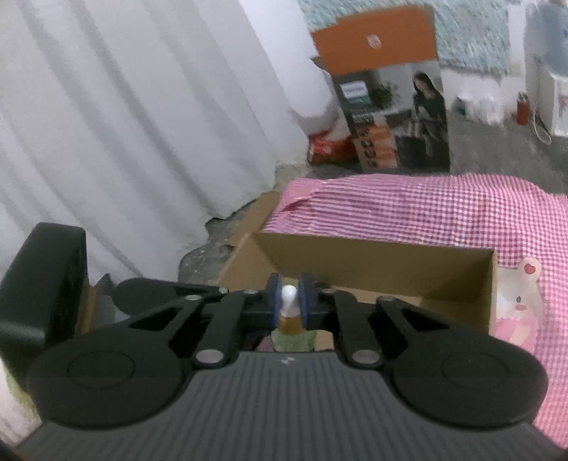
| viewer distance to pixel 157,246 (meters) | 1.163 |
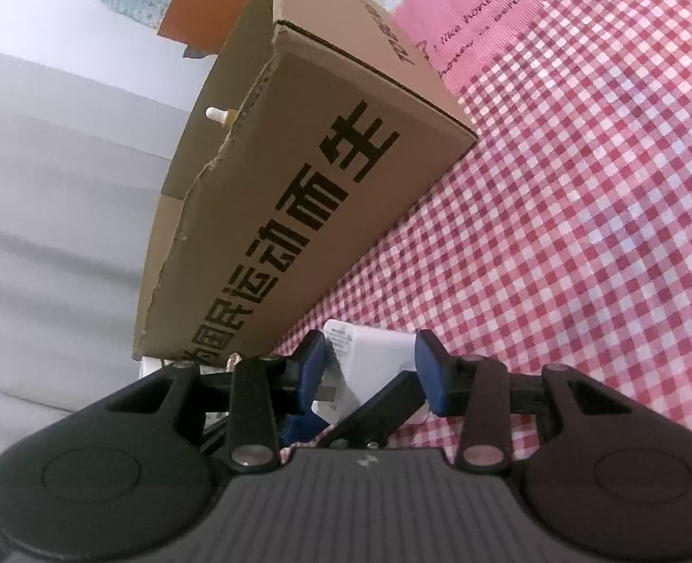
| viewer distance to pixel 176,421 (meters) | 0.070 |
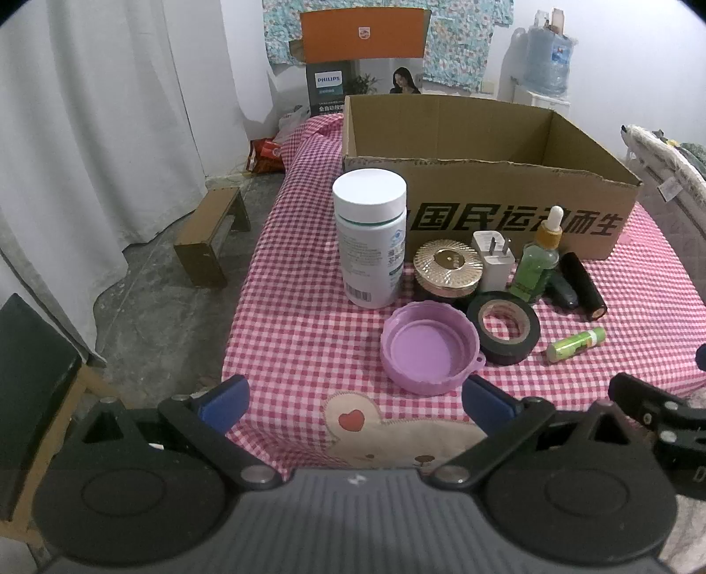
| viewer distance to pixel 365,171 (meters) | 0.231 |
